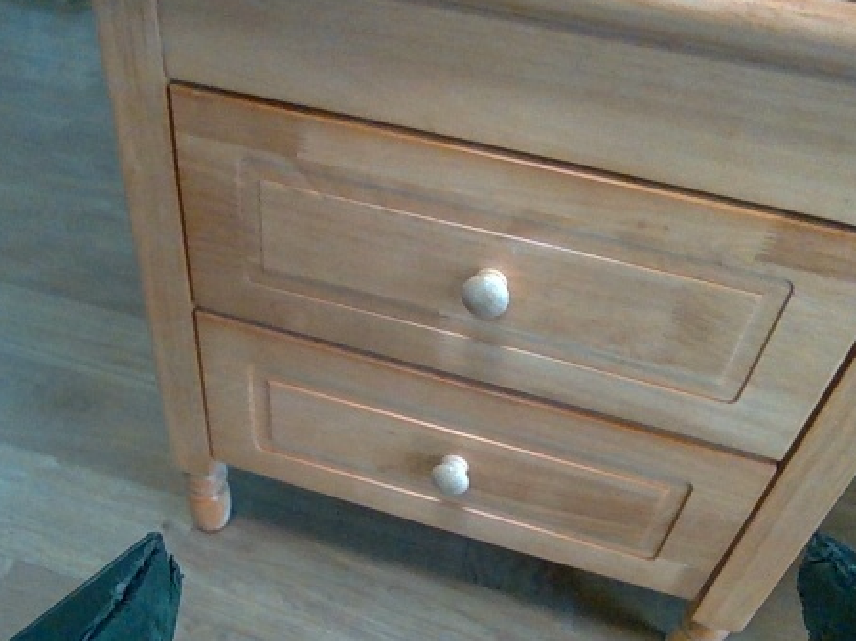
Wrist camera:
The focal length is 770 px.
Tell me the along-axis distance from the gripper's tips to the drawer located at (682, 314). I need it in mm. Roughly is fine. about 282 mm
In this image, is the knob located at (487, 291) less than 200 mm from the tips of the fingers? Return a boolean. false
Quick one: lateral offset from the jaws to the drawer located at (682, 314) in mm? Roughly is fine. right 132 mm
